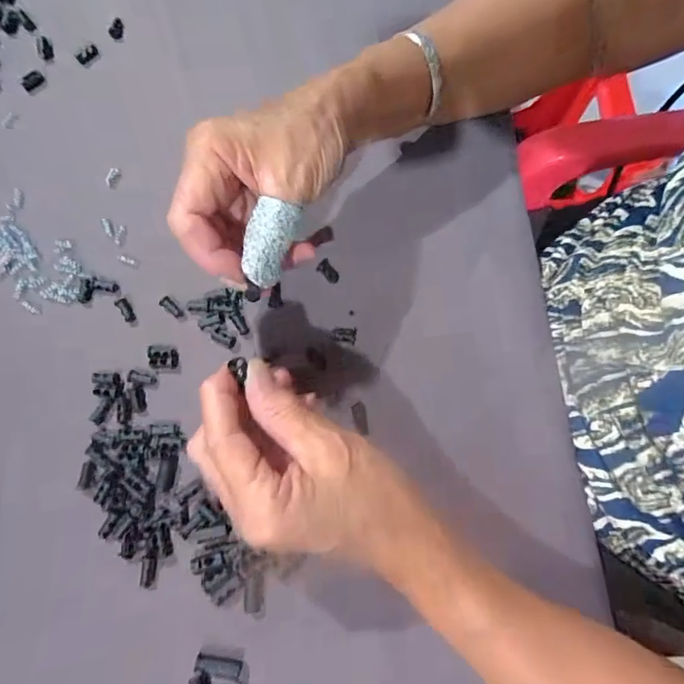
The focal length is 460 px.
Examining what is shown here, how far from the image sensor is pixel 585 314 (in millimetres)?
286

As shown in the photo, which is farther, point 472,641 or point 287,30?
point 287,30

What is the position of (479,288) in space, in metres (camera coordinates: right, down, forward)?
(0.094, -0.036, 0.313)

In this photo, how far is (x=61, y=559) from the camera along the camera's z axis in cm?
60.6

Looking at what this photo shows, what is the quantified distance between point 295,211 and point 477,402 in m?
0.167

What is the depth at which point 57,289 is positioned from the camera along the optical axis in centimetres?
31.8

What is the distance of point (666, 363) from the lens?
0.235 metres

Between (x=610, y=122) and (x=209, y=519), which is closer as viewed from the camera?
(x=209, y=519)

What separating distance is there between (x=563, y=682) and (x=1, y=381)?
72.7 centimetres

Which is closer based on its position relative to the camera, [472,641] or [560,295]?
[472,641]

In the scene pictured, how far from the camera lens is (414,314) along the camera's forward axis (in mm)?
311

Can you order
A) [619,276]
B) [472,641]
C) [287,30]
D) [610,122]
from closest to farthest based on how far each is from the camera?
[472,641] → [619,276] → [610,122] → [287,30]

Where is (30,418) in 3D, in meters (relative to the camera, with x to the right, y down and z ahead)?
(-0.441, 0.108, 0.659)

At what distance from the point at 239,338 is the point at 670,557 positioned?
292mm

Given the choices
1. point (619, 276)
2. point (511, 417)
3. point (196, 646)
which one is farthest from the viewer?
point (196, 646)

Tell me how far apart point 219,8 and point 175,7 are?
0.039 m

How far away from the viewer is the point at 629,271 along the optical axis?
260mm

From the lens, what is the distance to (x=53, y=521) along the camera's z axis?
63.1 centimetres

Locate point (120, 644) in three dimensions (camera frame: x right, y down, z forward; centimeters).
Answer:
(-25.7, 35.2, 54.3)

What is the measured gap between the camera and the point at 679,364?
0.714 feet

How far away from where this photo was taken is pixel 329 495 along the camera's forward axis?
204 mm

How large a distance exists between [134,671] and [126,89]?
0.600 m

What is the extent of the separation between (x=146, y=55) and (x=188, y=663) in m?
0.626
